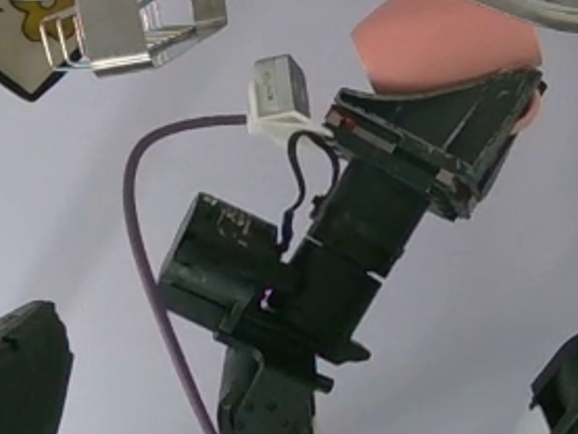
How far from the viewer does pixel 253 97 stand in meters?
0.561

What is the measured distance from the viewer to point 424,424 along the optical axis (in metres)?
0.909

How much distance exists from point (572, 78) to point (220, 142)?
0.353m

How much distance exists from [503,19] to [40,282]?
1.932 ft

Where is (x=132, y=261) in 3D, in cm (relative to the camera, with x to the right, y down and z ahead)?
(-15.6, 4.5, 92.2)

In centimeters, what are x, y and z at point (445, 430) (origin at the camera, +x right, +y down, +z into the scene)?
(15.9, 21.6, 90.9)

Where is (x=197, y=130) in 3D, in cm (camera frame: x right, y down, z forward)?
(-9.0, -8.6, 90.1)

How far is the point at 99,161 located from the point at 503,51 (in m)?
0.504

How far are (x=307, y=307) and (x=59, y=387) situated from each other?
1.288 ft

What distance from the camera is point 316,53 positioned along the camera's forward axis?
2.899 ft

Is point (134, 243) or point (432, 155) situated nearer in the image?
point (432, 155)

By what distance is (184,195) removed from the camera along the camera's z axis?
0.908 meters

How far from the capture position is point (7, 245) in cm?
92.9

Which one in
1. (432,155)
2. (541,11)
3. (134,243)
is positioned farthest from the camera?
(134,243)

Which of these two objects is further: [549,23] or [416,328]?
[416,328]

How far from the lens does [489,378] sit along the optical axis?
0.908 m

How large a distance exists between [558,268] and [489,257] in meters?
0.069

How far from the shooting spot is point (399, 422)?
911mm

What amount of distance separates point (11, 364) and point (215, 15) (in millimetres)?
682

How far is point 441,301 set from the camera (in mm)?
898

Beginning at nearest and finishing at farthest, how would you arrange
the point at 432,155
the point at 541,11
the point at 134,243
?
the point at 541,11
the point at 432,155
the point at 134,243

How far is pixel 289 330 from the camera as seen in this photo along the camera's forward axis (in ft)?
1.754
